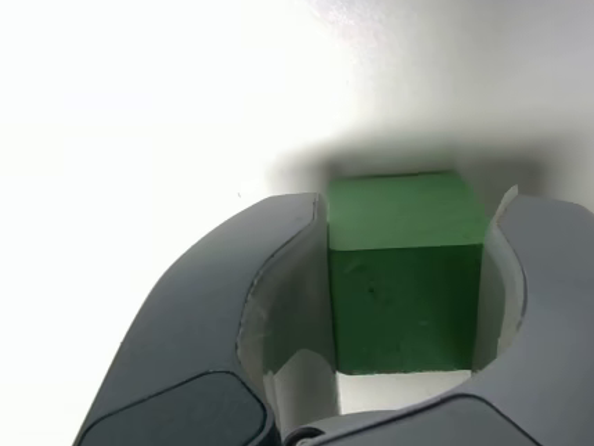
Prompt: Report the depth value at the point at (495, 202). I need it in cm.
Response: 16.5 cm

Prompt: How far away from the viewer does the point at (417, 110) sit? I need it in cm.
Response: 15.3 cm

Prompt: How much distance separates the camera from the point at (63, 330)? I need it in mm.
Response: 202 mm

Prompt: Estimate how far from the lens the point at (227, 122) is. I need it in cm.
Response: 15.9 cm

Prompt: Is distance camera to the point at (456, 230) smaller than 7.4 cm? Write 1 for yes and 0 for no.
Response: 0

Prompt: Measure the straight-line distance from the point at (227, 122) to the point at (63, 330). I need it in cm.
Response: 10.5 cm

